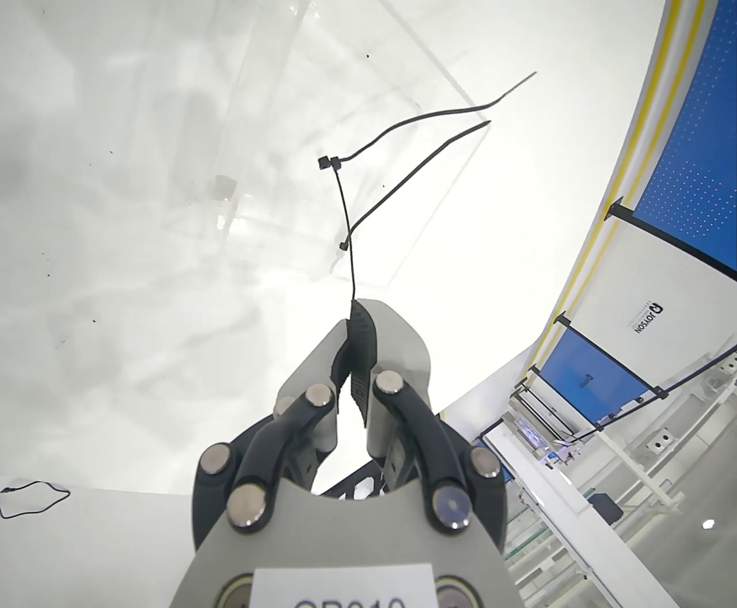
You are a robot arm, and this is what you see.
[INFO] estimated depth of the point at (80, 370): 146 mm
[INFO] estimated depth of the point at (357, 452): 474 mm
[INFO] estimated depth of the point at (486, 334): 424 mm
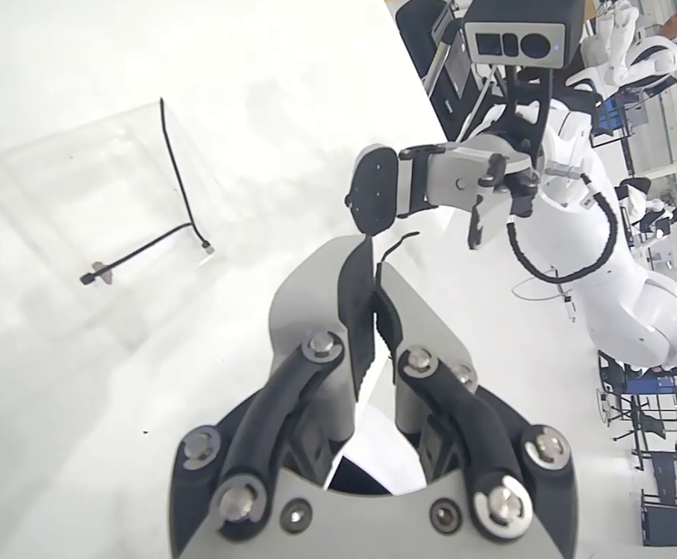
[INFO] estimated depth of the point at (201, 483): 68 mm
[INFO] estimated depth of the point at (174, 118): 260 mm
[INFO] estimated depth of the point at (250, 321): 282 mm
